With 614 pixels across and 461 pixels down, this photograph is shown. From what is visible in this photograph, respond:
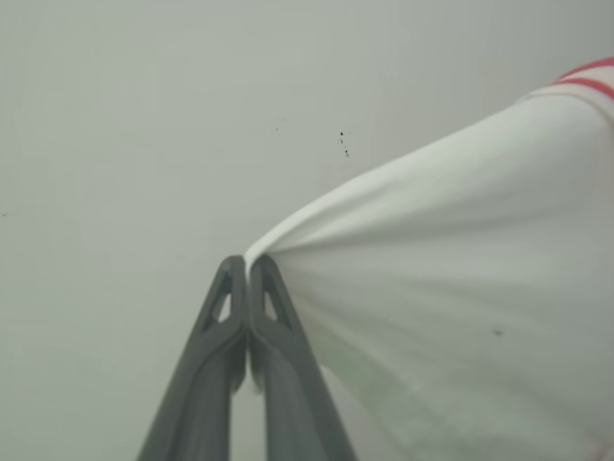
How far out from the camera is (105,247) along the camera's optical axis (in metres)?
0.568

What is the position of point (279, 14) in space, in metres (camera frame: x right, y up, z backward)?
(-0.039, 0.303, -0.576)

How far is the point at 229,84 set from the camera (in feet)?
1.883

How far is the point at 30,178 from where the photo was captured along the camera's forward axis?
0.558 metres

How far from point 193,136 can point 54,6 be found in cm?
27.9

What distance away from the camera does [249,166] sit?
1.898 feet

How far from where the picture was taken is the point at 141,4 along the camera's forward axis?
1.846ft

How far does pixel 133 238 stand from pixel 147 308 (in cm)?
10.3

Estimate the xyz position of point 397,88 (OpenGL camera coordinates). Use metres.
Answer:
(0.124, 0.198, -0.589)

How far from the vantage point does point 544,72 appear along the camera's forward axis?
1.967 feet

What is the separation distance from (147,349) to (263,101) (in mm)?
397

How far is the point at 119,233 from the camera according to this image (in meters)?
0.569

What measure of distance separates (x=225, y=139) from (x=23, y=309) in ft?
1.295

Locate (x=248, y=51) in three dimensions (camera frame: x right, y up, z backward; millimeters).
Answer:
(-83, 252, -575)

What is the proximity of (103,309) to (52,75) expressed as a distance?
0.350m

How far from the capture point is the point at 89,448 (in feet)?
1.881

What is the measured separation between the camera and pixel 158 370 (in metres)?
0.574

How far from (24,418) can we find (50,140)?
1.390ft
